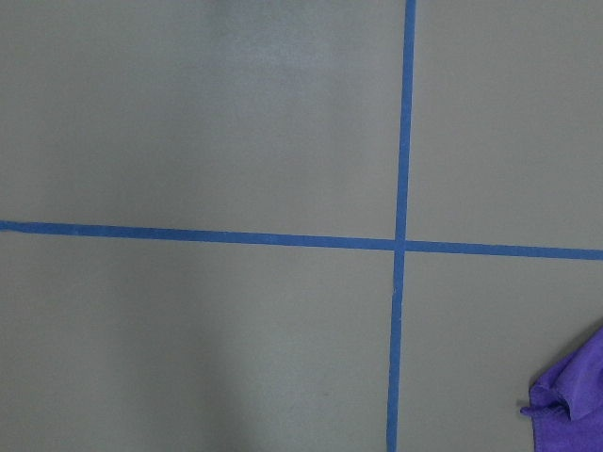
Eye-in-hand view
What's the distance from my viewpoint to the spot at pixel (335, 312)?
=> around 0.394m
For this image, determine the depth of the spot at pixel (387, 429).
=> around 0.396m
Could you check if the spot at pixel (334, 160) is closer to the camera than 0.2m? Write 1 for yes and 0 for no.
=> 0
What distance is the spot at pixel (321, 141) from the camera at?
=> around 0.398m
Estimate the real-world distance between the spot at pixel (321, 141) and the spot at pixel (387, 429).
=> around 0.269m
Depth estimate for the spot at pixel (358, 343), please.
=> around 0.396m
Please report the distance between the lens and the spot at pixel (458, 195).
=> around 0.408m
